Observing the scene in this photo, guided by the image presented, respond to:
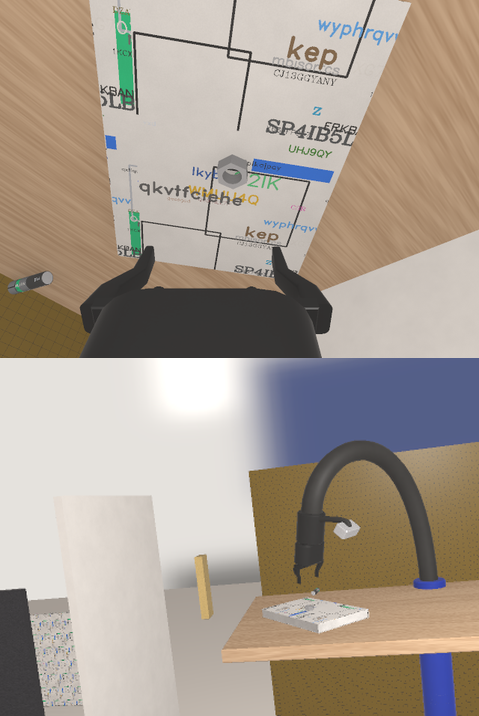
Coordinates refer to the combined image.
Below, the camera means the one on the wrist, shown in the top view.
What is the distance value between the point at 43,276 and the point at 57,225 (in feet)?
0.25

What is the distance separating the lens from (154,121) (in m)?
0.22

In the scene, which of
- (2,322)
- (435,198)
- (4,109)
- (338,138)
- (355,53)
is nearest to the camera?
(355,53)

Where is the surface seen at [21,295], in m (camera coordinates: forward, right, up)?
(0.583, -0.357, -0.192)

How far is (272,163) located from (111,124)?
108 mm

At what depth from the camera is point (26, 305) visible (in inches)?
22.86

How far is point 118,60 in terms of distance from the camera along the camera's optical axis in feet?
0.66

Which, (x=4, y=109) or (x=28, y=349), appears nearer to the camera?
(x=4, y=109)

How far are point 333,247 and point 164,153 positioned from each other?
6.91 inches

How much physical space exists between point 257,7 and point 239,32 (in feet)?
0.05

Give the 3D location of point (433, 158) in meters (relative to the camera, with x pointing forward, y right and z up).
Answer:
(0.252, 0.138, 0.015)

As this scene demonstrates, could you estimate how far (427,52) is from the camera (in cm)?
20.7

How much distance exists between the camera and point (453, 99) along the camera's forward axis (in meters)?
0.22

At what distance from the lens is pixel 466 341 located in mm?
528

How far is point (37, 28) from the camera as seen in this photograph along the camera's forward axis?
0.698 ft

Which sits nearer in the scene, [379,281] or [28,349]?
[28,349]

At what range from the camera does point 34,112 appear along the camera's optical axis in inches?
9.86
